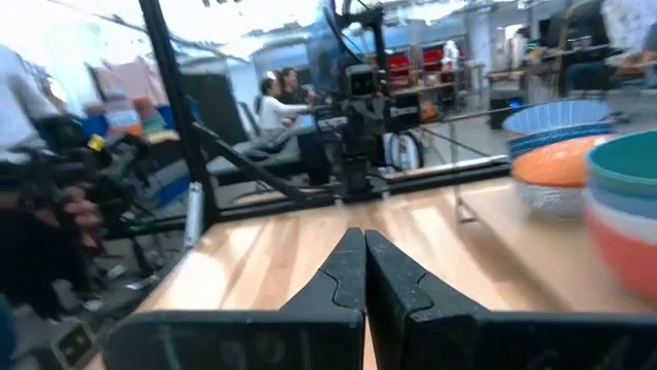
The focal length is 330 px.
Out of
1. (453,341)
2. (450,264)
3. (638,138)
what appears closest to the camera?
(453,341)

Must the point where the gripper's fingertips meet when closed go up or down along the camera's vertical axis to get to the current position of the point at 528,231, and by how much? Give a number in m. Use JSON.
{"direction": "down", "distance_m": 0.040}

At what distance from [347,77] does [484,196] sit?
0.313 m

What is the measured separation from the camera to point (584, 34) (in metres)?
3.524

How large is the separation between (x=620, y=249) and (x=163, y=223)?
0.805m

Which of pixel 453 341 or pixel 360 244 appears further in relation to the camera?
pixel 360 244

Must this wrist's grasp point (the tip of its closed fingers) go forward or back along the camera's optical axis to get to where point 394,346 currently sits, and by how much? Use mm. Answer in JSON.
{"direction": "back", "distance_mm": 39}

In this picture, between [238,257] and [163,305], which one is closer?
[163,305]

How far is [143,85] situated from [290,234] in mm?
3249

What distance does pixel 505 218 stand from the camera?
49.2cm

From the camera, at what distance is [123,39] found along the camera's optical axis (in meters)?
3.176

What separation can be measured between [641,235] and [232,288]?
1.516ft

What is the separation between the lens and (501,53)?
3943mm

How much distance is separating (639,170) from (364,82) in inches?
15.10

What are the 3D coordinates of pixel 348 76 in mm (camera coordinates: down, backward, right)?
(-188, -570, 35)

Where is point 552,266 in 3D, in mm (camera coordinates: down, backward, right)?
(86, -363, 246)

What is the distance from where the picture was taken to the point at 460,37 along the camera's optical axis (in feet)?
12.829

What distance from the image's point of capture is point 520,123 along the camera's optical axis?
19.53 inches

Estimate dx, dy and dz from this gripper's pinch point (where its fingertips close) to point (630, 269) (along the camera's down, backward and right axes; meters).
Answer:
(0.046, -0.151, 0.228)

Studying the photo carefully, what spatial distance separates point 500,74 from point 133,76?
4006mm

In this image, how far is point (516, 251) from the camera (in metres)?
0.403

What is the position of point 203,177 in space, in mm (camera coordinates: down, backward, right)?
(-23, -749, -277)

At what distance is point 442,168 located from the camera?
857 mm

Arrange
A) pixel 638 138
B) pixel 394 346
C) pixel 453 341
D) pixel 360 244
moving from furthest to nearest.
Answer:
1. pixel 638 138
2. pixel 360 244
3. pixel 394 346
4. pixel 453 341

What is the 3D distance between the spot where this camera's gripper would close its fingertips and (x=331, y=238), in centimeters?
50.5

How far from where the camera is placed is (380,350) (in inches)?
3.25

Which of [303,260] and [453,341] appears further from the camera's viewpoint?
[303,260]
